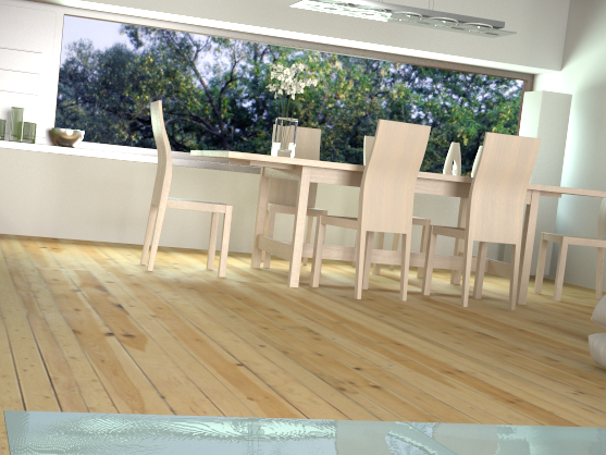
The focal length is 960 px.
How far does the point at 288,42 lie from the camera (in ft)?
26.7

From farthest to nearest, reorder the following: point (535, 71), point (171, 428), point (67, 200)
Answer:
1. point (535, 71)
2. point (67, 200)
3. point (171, 428)

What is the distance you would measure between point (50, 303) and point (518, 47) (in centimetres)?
551

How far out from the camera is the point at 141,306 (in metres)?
4.32

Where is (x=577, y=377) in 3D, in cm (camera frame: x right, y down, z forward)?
(105, 58, 379)

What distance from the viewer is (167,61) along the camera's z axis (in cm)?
782

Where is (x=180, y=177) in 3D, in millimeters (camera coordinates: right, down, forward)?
(-962, -387, 7503)

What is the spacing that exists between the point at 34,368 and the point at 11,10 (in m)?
5.13

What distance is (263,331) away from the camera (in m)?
4.01

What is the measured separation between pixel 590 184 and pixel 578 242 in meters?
1.56

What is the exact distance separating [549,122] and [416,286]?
7.72 ft

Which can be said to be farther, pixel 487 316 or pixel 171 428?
pixel 487 316

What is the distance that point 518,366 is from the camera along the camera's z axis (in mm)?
3878

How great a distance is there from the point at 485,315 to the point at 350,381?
2363 mm

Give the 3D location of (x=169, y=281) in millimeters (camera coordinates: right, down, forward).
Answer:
(-747, 300, 5338)

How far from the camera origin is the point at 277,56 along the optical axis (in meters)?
8.14

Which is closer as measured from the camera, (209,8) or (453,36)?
(209,8)

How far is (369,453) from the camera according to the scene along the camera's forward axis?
2374mm

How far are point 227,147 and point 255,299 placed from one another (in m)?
3.28

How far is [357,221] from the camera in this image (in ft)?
18.1

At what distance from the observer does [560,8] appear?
8.50 meters

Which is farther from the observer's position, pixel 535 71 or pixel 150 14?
pixel 535 71

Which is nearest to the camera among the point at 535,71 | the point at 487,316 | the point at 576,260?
the point at 487,316
